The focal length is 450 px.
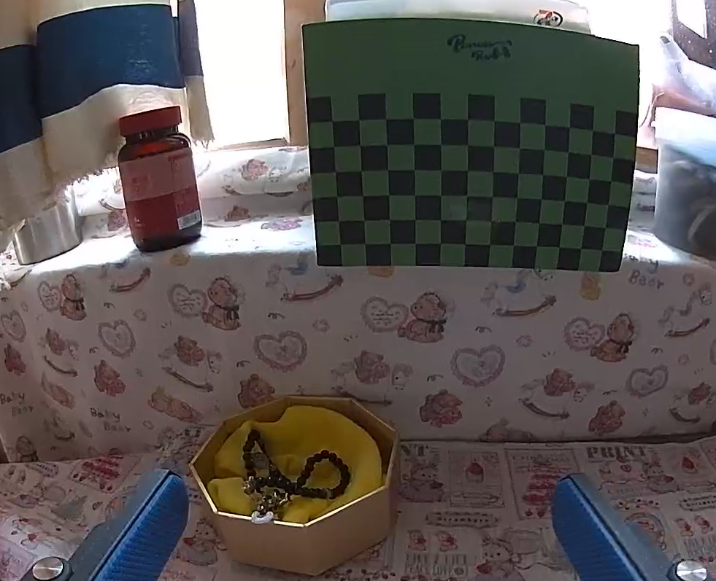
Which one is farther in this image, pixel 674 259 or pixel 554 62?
pixel 674 259

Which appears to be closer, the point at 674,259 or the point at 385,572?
the point at 385,572

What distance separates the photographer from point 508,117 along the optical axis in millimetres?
202

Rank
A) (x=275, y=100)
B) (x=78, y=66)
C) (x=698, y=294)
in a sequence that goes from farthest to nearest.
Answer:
1. (x=275, y=100)
2. (x=698, y=294)
3. (x=78, y=66)

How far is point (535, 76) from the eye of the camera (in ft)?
0.63

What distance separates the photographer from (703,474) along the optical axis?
9.49 inches

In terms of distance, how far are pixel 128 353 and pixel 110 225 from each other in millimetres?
149

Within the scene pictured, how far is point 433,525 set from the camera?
23.4 cm

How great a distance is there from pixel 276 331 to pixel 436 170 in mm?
147

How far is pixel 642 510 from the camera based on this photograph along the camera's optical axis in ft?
0.73

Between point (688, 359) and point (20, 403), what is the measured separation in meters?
0.60

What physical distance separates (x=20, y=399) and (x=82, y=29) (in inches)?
13.72

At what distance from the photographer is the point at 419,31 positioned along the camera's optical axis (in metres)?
0.19

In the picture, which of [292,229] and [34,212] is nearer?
[34,212]

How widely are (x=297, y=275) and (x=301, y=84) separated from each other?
0.21 metres

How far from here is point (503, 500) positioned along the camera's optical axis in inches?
9.92

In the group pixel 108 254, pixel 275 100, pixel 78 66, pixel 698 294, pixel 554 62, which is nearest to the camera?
pixel 554 62

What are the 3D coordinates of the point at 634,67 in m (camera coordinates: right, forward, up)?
(0.141, 0.181, 0.122)

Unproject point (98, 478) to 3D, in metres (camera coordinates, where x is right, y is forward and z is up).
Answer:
(-0.212, 0.294, -0.145)

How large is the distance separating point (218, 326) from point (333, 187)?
13.2cm

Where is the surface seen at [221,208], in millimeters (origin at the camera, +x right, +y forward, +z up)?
(-117, 370, 73)

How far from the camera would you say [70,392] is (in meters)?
0.33

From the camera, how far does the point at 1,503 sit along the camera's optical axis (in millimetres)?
237
